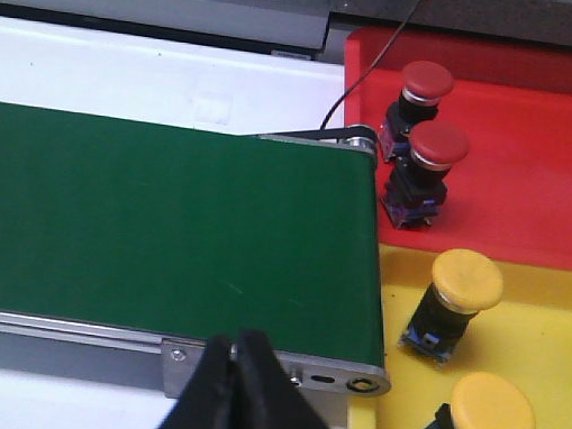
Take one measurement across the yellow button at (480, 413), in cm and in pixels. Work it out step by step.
Physical size ≈ 3.7 cm
Opposite edges: (451, 413), (533, 413)
Size in the image = 533 − 451 = 82 px
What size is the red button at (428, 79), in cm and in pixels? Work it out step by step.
Physical size ≈ 3.5 cm
Opposite edges: (403, 79), (453, 79)
Size in the image = 453 − 403 = 50 px
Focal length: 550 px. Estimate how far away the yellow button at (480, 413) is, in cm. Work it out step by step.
Depth = focal length × physical size / size in the image = 550 × 3.7 / 82 = 24.8 cm
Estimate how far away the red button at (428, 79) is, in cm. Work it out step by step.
Depth = focal length × physical size / size in the image = 550 × 3.5 / 50 = 38.5 cm
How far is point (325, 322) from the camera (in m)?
0.281
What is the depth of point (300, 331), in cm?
27.7
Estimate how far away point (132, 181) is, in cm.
33.2
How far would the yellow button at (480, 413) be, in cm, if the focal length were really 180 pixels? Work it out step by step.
Depth = focal length × physical size / size in the image = 180 × 3.7 / 82 = 8.1 cm
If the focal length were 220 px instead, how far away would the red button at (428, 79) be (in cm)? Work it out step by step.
Depth = focal length × physical size / size in the image = 220 × 3.5 / 50 = 15.4 cm
